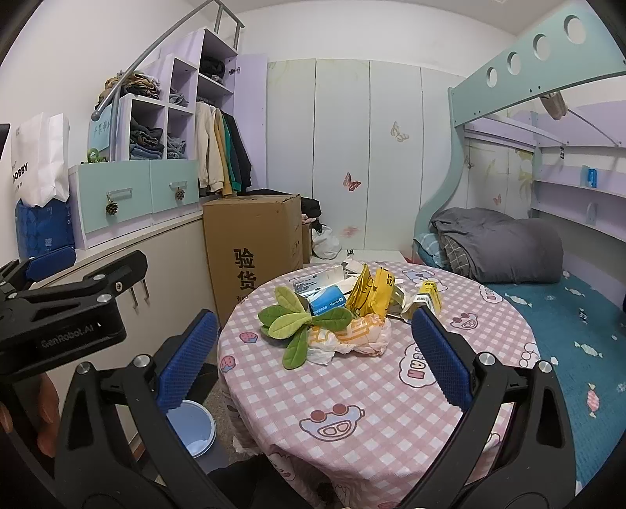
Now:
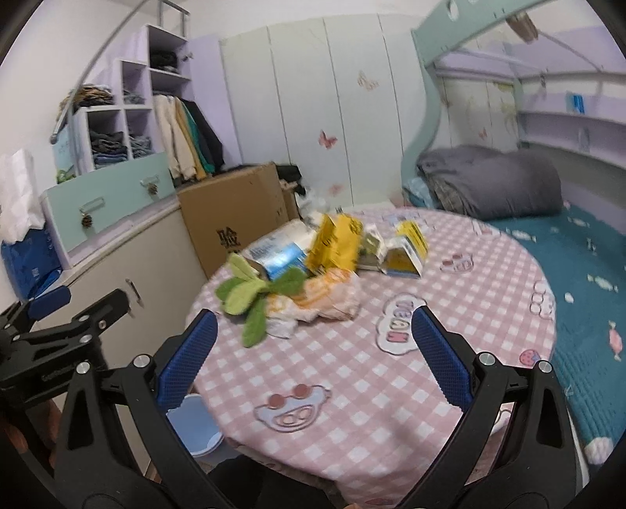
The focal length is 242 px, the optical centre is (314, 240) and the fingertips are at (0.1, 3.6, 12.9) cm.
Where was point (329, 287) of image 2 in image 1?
[369, 328]
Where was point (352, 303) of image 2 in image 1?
[383, 343]
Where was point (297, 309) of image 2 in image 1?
[337, 343]
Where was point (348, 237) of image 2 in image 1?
[384, 289]
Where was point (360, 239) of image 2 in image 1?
[392, 291]
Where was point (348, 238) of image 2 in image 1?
[384, 290]
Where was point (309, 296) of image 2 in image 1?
[350, 333]
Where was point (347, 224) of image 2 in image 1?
[385, 278]
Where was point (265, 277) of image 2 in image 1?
[309, 310]
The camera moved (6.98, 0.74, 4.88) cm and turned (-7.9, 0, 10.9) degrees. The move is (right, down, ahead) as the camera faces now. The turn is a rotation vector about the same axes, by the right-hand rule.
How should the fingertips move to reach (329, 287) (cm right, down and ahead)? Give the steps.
Match in image 1: (369, 328)
Lens distortion: too large to triangulate
Depth by eye ≈ 25.7 cm
Right of the camera = (x - centre x) · depth / focal length = (329 - 314) · 25.7 / 242 = 1.6 cm
Down from the camera = (y - centre y) · depth / focal length = (287 - 240) · 25.7 / 242 = 5.0 cm
Offset = (right, down, depth) - fingertips = (1.6, 5.0, 25.7) - (0.1, 3.6, 12.9) = (1.5, 1.4, 12.8) cm
Between the fingers? no
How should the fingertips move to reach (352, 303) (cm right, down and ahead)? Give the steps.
Match in image 1: (383, 343)
Lens distortion: too large to triangulate
Depth by eye ≈ 26.0 cm
Right of the camera ≈ 4.2 cm
Down from the camera ≈ 6.9 cm
Offset = (right, down, depth) - fingertips = (4.2, 6.9, 26.0) - (0.1, 3.6, 12.9) = (4.1, 3.3, 13.1) cm
Between the fingers? no
